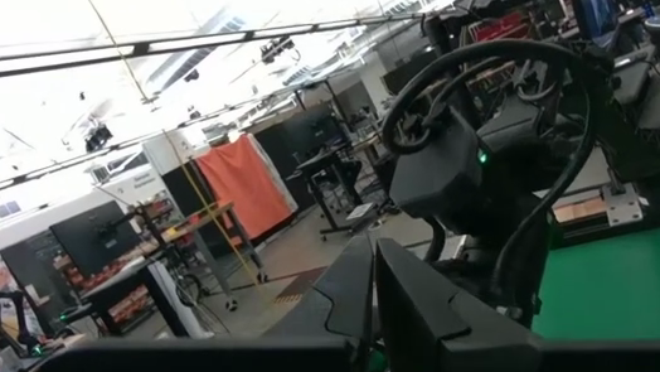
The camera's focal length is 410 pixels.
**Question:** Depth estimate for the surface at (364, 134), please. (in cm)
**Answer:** About 522.3cm

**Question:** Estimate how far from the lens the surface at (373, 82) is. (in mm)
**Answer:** About 5776mm

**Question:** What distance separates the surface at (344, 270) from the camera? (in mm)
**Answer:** About 83mm

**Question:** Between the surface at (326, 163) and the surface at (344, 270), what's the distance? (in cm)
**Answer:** About 443.8cm

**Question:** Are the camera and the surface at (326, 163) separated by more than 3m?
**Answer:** Yes

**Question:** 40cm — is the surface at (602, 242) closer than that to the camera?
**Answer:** No

